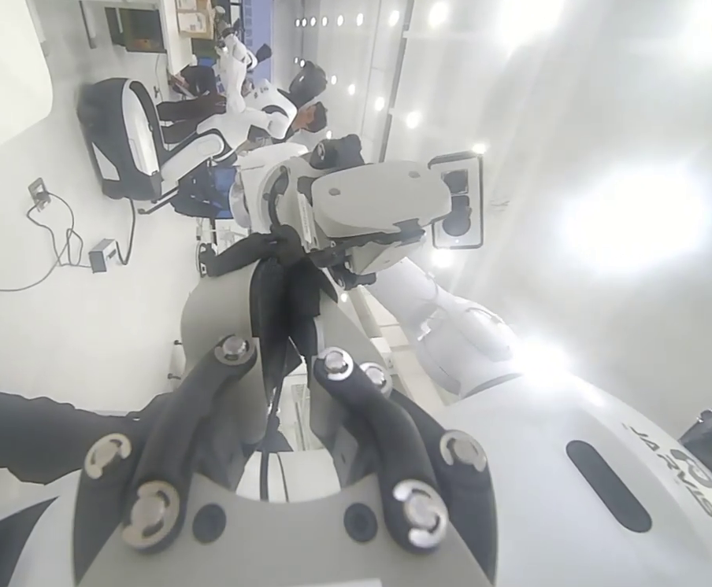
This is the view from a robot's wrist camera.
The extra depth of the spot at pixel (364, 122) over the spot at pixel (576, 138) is 2.45 m.
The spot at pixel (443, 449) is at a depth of 0.08 m.
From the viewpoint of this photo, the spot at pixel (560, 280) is 4.46 m away.
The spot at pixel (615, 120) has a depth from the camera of 3.75 m.
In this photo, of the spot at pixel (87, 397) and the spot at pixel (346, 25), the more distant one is the spot at pixel (346, 25).
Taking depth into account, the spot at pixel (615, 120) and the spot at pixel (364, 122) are 3.91 m apart.
